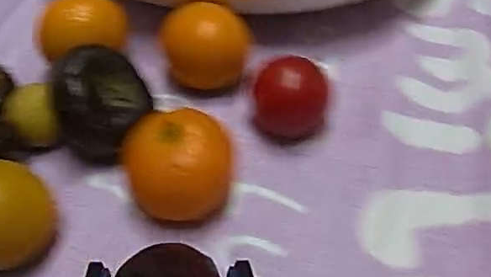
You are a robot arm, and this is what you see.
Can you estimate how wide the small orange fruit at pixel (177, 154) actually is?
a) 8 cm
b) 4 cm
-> b
